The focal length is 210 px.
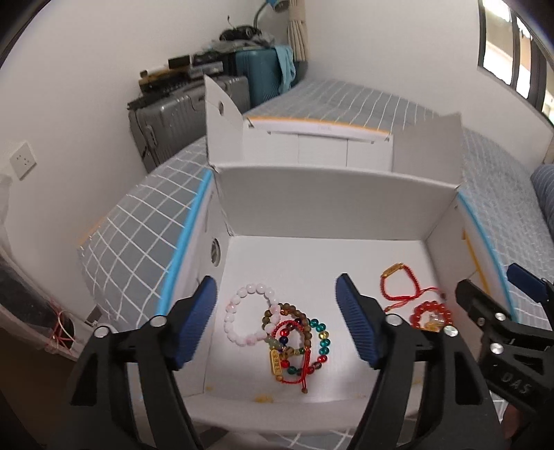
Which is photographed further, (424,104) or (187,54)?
(424,104)

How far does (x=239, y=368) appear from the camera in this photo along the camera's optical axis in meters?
0.19

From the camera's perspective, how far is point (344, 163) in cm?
43.4

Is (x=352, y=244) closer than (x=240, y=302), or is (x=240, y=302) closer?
(x=240, y=302)

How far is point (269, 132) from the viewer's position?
424mm

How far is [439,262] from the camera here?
25.7cm

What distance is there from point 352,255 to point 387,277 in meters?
0.06

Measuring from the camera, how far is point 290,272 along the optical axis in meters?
0.27

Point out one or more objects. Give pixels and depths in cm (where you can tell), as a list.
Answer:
- window (512, 45)
- red bead bracelet (433, 313)
- pink bead bracelet (231, 317)
- open white cardboard box (312, 208): 26.4 cm
- gold tube (393, 269): 26.7 cm

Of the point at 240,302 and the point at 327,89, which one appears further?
the point at 327,89

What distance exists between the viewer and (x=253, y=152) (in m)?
0.43

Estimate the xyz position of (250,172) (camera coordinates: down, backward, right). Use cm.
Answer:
(-6.0, -22.7, -2.7)

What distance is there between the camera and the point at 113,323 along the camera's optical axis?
0.25 meters

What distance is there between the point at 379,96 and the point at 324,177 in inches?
38.58

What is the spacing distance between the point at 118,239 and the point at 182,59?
701 mm

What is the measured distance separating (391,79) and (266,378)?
1.31 m

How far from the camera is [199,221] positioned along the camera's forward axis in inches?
7.43

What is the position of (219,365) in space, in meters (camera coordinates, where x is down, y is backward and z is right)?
(0.154, -0.194, -0.063)
